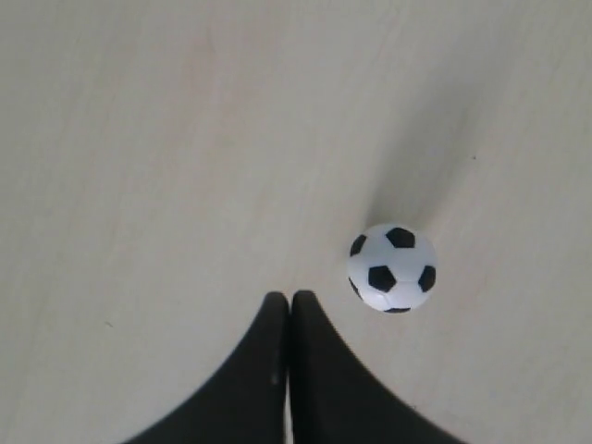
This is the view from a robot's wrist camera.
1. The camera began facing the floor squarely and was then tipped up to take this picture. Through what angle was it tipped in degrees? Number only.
12
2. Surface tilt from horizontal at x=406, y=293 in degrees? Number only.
8
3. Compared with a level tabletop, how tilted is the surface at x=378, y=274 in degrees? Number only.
32
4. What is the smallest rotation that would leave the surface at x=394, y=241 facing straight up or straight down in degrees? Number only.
47
